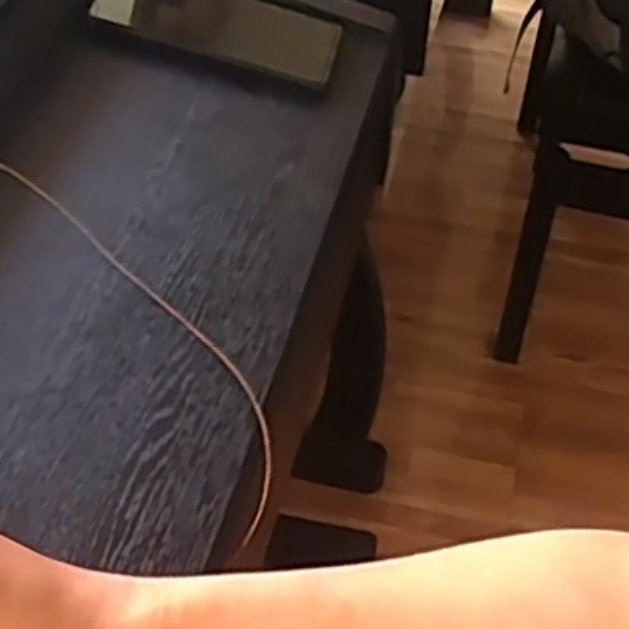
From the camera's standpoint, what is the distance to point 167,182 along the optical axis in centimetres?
52.5

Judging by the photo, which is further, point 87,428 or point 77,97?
point 77,97

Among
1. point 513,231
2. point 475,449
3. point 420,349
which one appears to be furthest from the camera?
point 513,231

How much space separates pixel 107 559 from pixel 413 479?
3.351ft

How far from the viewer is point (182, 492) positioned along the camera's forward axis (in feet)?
1.308

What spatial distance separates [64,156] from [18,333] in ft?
0.402

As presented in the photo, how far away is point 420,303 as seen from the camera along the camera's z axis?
164.1 cm

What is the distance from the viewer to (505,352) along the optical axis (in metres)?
1.582

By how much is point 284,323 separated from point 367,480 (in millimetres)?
909

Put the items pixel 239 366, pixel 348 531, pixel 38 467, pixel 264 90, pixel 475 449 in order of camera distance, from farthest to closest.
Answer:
pixel 475 449 → pixel 348 531 → pixel 264 90 → pixel 239 366 → pixel 38 467

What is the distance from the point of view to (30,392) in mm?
417

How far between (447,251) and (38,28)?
1.307 m

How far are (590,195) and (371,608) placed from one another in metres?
1.054

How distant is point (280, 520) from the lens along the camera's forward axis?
1.238 metres

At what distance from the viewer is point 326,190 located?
21.74 inches

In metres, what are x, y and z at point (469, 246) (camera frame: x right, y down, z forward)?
(0.301, -0.132, 1.818)

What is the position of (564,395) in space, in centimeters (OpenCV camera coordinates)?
(40.5, 13.2, 151.4)

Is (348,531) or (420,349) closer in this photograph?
(348,531)

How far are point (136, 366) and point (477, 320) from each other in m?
1.251

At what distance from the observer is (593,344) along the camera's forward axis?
1620mm

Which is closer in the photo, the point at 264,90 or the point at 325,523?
the point at 264,90

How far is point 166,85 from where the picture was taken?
0.591 meters

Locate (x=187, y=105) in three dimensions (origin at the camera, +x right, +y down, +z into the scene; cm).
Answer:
(-7.9, -12.9, 58.2)
